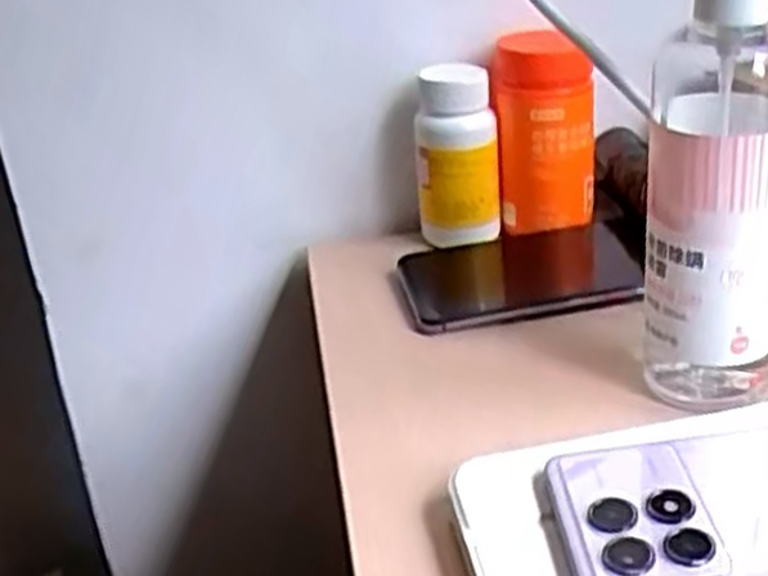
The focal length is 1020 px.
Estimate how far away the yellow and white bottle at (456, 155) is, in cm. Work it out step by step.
Edges: (451, 62), (462, 246)
Actual size ≈ 10.0 cm
Apparent size = √((462 − 451)² + (246 − 62)²) = 184 px
Depth = focal length × actual size ÷ apparent size = 1020 × 10.0 ÷ 184 = 55.4 cm
